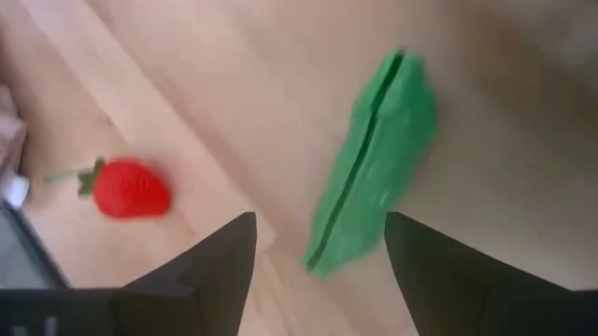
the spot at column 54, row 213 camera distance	0.26 metres.
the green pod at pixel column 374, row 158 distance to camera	0.12 metres.
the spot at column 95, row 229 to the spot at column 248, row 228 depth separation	0.15 metres.
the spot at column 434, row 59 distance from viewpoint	0.13 metres.
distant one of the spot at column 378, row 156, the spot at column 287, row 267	The spot at column 287, row 267.
